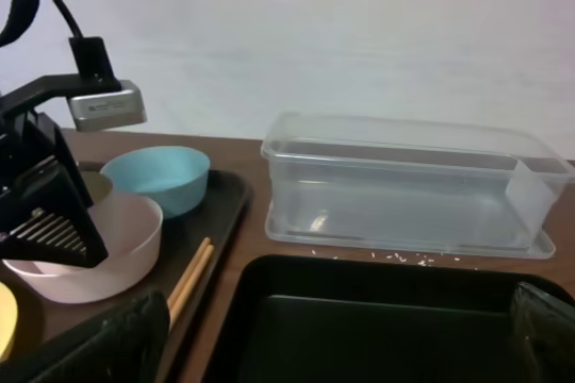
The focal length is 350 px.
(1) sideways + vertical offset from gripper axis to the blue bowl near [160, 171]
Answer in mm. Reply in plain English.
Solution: To line the gripper up with the blue bowl near [160, 171] in its own frame, it should move 226mm to the left and 94mm down.
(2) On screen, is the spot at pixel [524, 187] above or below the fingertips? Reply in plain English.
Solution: In the frame, the spot at pixel [524, 187] is above the fingertips.
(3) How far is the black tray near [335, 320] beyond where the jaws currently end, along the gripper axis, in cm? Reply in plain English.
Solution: Counting only the direction the gripper points, the black tray near [335, 320] is ahead of the jaw tips by 14.9cm.
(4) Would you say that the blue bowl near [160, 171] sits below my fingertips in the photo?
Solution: No.
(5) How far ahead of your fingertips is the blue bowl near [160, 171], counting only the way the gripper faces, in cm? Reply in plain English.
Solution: The forward distance from the fingertips along the tool axis to the blue bowl near [160, 171] is 34.6cm.
